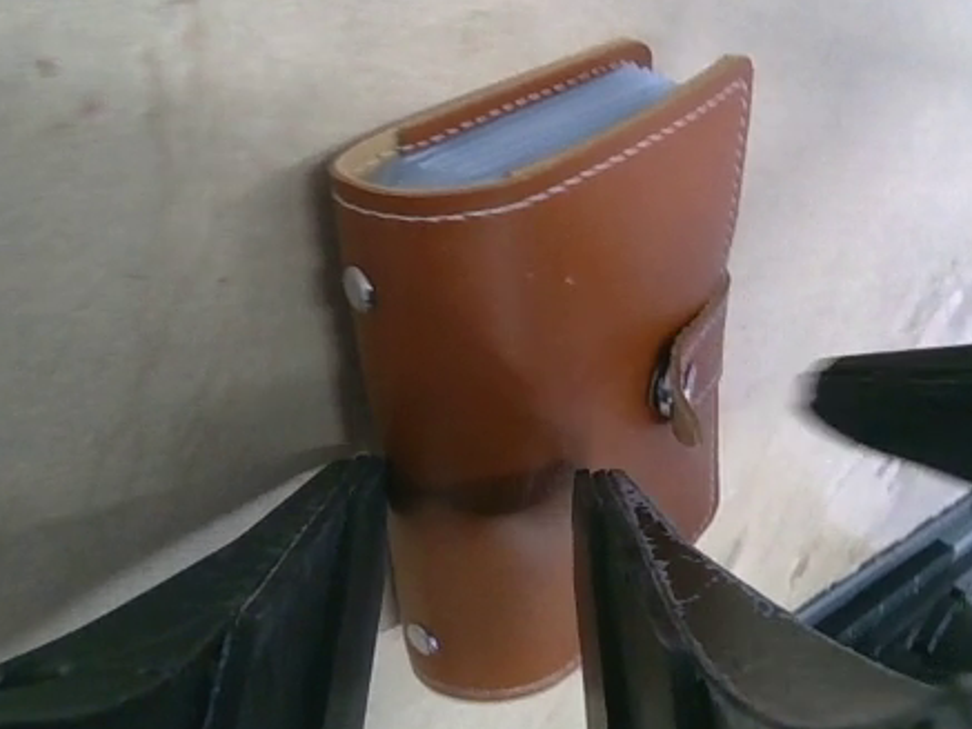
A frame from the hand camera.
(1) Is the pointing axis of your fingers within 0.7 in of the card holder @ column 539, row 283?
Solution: No.
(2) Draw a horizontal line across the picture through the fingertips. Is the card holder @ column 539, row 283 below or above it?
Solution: Above.
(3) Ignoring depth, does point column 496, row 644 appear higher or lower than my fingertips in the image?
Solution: Lower.
